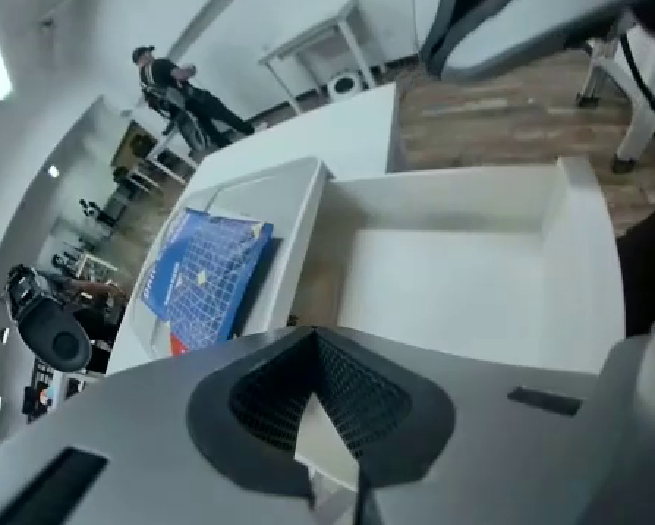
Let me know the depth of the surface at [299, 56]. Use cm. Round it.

156

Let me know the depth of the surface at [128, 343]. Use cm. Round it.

39

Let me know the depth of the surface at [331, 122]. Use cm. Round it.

31

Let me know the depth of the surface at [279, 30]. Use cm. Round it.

132

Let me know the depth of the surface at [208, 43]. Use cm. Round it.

146

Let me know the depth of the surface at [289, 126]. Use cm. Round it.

38

